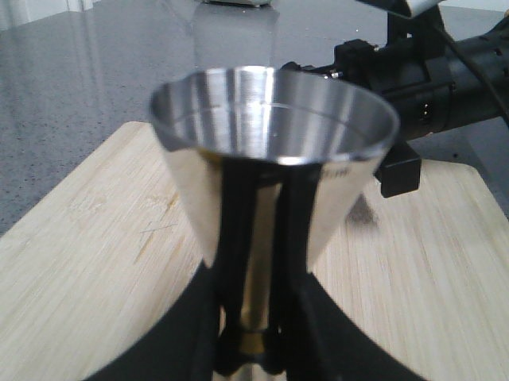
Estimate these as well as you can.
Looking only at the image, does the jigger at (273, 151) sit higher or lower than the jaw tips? Higher.
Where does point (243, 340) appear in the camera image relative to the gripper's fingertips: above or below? Below.
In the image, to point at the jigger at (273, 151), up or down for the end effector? Up.
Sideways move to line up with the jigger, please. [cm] Right 0.5 cm.
